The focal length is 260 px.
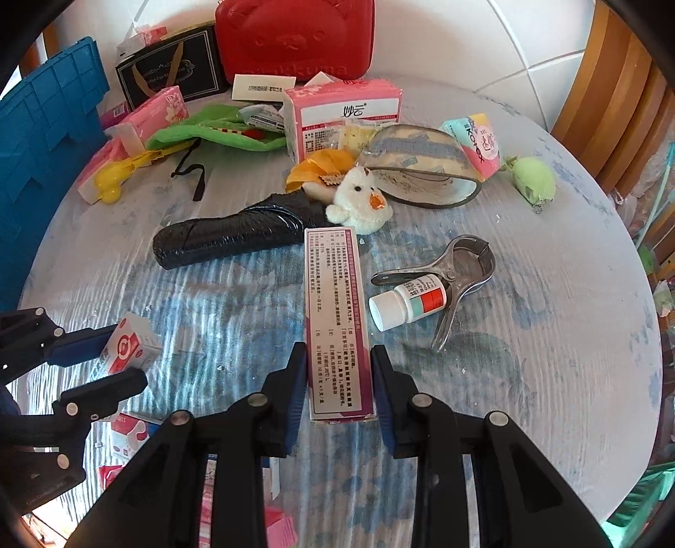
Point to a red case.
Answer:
(295, 38)

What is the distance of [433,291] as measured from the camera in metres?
0.167

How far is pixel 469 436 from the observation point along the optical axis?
0.211 ft

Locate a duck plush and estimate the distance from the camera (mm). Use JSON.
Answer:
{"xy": [361, 207], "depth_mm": 192}

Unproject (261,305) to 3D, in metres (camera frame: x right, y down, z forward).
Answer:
(-0.057, 0.016, 0.189)

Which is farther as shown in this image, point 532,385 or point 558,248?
point 558,248

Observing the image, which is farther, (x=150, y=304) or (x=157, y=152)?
(x=157, y=152)

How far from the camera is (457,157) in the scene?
19.1cm

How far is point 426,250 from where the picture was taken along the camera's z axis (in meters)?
0.216

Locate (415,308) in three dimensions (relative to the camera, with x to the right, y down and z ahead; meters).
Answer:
(0.052, 0.015, 0.165)

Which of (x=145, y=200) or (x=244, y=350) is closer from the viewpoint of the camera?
(x=244, y=350)

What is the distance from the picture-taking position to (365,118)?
0.718 feet

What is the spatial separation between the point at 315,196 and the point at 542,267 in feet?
0.798

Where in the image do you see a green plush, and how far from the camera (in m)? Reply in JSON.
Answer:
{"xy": [215, 132], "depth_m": 0.213}

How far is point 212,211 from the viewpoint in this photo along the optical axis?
0.235 m

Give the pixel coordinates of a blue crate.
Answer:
(42,139)

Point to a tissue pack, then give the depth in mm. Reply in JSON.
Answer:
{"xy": [341, 115], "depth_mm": 208}

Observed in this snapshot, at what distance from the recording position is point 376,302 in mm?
173

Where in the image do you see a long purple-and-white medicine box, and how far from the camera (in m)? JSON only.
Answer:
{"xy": [337, 320], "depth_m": 0.119}

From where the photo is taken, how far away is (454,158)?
191 mm

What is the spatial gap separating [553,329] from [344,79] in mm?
527

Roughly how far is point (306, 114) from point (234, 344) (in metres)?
0.203

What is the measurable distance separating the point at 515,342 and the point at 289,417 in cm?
19.3
